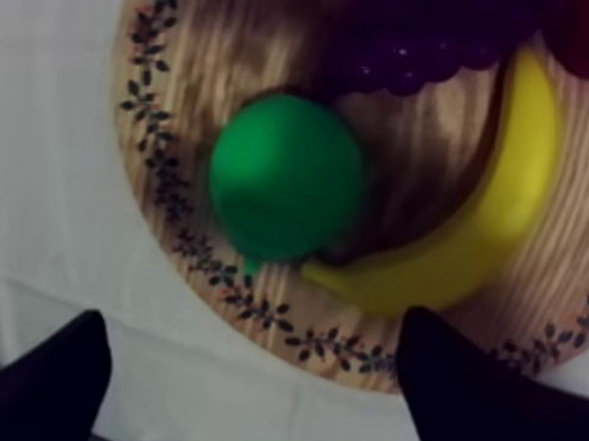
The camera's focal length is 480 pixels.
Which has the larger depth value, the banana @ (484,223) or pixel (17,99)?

Pixel (17,99), I'd say.

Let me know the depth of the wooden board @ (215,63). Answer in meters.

Depth: 0.226 m.

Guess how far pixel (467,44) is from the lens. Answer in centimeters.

Approximately 15.8 cm.

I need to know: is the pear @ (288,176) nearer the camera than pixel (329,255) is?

Yep.

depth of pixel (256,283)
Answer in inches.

9.7 in from the camera.

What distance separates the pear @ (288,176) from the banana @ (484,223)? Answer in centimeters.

About 8.2 cm apart.

